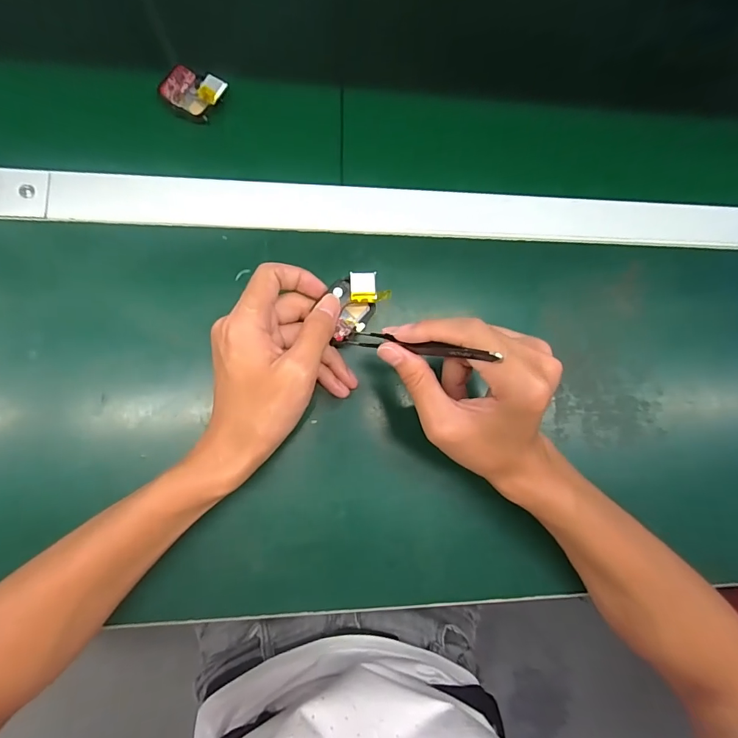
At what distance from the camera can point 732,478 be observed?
1.230 feet

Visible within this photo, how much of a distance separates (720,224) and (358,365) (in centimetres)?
39.1

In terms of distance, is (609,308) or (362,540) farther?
(609,308)

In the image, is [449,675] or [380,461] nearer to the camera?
[380,461]

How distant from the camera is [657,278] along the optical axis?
37.6 centimetres

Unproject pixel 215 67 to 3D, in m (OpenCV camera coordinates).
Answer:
(-0.289, -0.568, 0.794)

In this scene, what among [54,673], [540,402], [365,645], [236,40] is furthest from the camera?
[236,40]

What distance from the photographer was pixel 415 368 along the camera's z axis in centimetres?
26.5

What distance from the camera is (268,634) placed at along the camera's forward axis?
46.3cm

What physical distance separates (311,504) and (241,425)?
100 millimetres

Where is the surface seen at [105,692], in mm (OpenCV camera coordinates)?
(-573, 705, 919)

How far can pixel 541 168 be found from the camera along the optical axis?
0.727m

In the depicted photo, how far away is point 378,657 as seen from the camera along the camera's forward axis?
1.377ft

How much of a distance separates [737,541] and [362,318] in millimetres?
383

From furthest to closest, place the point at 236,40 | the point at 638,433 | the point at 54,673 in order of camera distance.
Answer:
the point at 236,40 > the point at 638,433 > the point at 54,673

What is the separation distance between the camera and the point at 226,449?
0.879ft

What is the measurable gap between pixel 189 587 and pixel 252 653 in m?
0.215

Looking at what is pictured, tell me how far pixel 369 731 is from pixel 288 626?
0.552 ft

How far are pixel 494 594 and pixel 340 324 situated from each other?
24.6 cm

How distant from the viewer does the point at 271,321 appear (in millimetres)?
281

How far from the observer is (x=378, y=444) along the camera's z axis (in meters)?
0.341

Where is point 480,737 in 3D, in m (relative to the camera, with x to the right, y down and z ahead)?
(0.088, 0.291, 0.333)

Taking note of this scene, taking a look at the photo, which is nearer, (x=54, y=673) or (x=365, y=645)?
(x=54, y=673)
